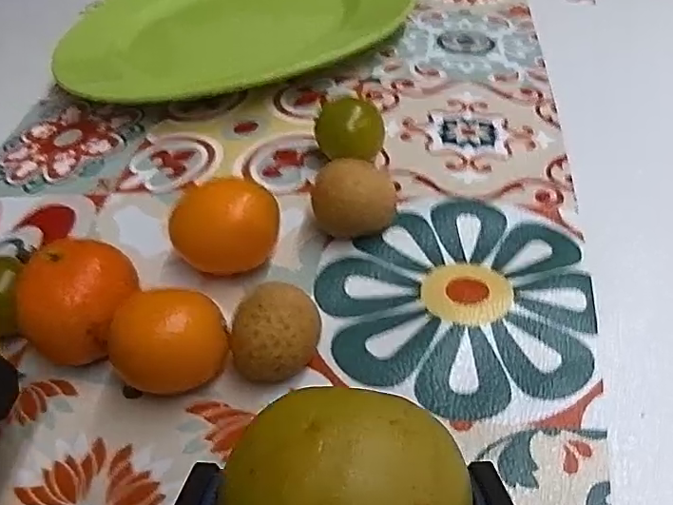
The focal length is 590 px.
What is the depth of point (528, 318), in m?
0.179
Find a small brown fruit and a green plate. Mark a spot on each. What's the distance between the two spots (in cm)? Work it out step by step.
Small brown fruit: pixel (352, 193), depth ≈ 19.0 cm
Green plate: pixel (251, 17), depth ≈ 32.7 cm
Difference in the image plane ≈ 15.7 cm
Depth difference = 32.7 - 19.0 = 13.7 cm
Straight-line distance = sqrt(difference in the image plane^2 + depth difference^2) = sqrt(15.7^2 + 13.7^2) = 20.8 cm
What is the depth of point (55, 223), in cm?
22.9
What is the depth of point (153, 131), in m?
0.264
